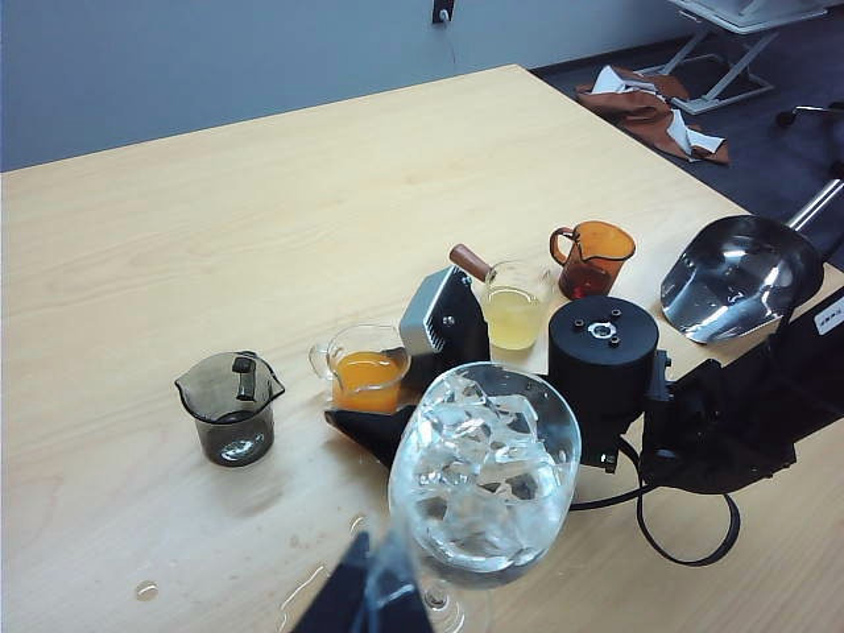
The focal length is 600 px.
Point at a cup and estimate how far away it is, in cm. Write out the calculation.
Pixel: (602, 247)
Edge pixels: (562, 265), (635, 249)
Apparent size = sqrt((635 - 562)^2 + (265 - 249)^2) = 75 px
Physical size: about 6.8 cm
Distance from the camera = focal length * physical size / apparent size = 600 * 6.8 / 75 = 54.4 cm
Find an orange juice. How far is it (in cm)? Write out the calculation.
Pixel: (367, 383)
Edge pixels: (335, 377), (398, 384)
Apparent size = sqrt((398 - 335)^2 + (384 - 377)^2) = 63 px
Physical size: about 4.7 cm
Distance from the camera = focal length * physical size / apparent size = 600 * 4.7 / 63 = 44.8 cm
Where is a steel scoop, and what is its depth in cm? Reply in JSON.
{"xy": [748, 269], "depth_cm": 60.9}
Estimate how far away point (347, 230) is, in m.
0.621
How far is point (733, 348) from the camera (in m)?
0.571
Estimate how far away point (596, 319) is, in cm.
34.5
